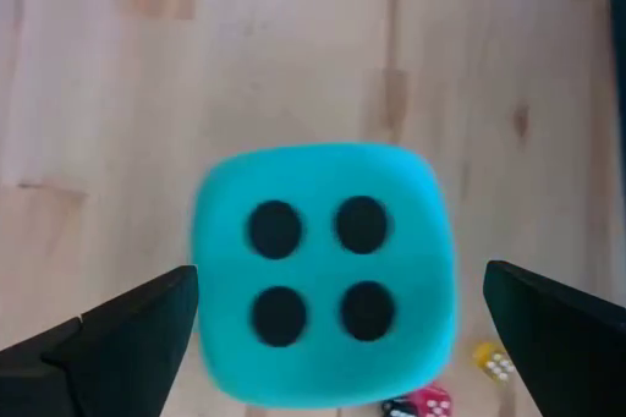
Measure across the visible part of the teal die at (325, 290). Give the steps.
Physical size: about 7.7 cm
Edges: (315, 145), (333, 406)
Size in pixels = sqrt((333 - 315)^2 + (406 - 145)^2) = 262 px
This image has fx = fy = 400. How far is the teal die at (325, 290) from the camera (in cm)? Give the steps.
Depth = focal length * physical size / size in pixels = 400 * 7.7 / 262 = 11.8 cm
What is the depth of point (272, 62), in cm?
20.2
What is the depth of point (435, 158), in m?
0.201
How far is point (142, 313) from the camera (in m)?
0.078
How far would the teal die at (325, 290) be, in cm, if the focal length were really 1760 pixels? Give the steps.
Depth = focal length * physical size / size in pixels = 1760 * 7.7 / 262 = 51.7 cm
